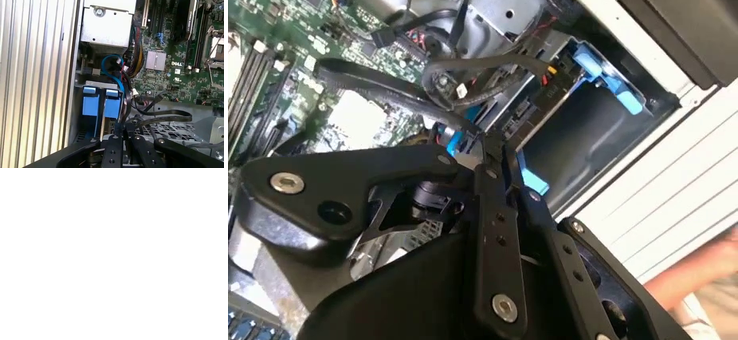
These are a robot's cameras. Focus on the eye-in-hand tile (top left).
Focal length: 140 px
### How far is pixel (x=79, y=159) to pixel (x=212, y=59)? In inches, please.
14.5 inches

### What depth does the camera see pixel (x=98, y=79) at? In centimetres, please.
24.1 centimetres

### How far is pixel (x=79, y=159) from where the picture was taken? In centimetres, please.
10.3 centimetres

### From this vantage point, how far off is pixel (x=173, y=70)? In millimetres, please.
332 millimetres

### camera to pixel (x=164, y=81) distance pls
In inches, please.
13.1 inches

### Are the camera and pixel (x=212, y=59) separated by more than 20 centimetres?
yep

